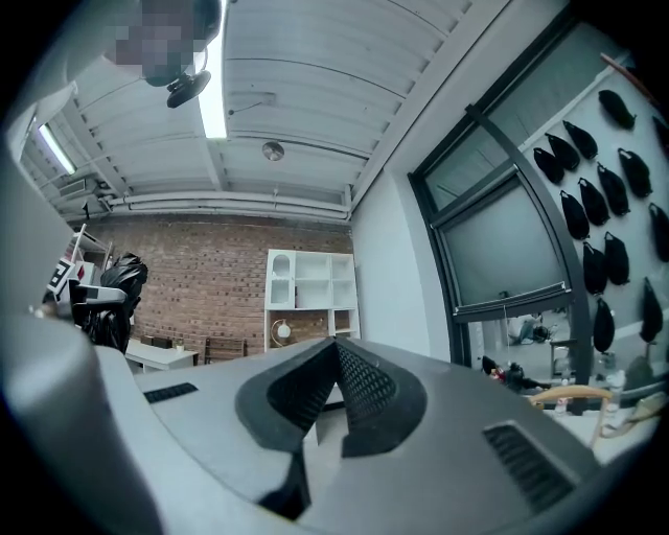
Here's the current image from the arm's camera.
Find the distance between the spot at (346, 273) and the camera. About 1.98 meters.
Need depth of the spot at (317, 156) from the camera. About 1.70 meters.
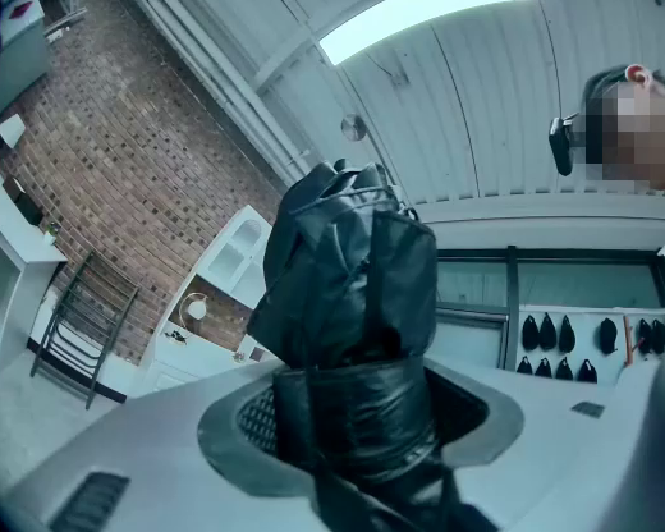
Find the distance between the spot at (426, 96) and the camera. About 1.04 meters.
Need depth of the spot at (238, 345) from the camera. About 1.80 meters.
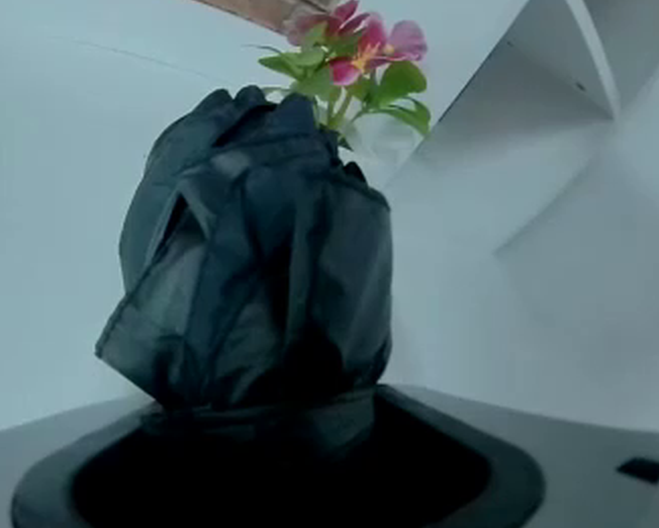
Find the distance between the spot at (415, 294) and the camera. About 0.29 meters.
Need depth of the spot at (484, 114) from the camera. About 0.44 meters.
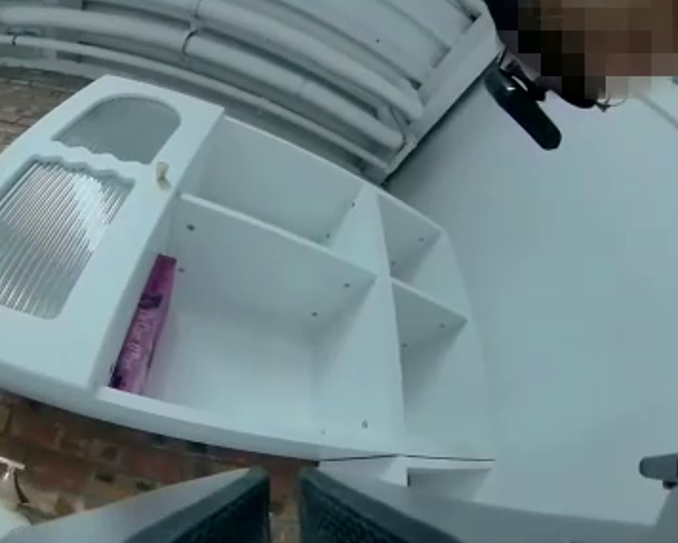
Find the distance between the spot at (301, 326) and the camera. About 0.71 meters.
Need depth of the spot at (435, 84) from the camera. About 1.39 meters.
